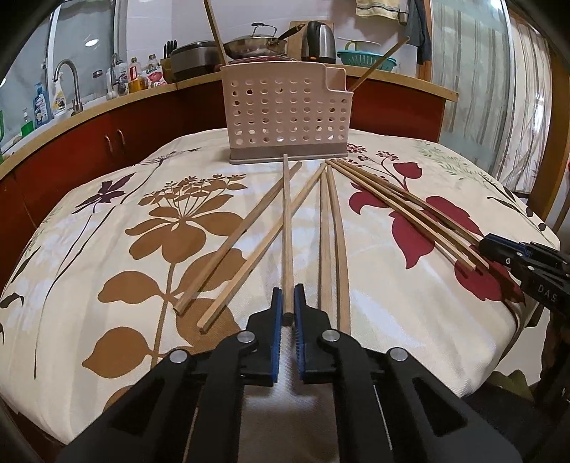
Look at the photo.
From where the picture was taken, point (469, 221) is about 19.5 cm away.
Relative to the camera, point (408, 164) sits at a depth of 31.3 cm.
From point (426, 326) to point (408, 164) it is 29.8 cm.
The distance between the lens and point (426, 326) is 11.0 cm.
Looking through the camera, point (127, 204) is about 22.8 cm away.
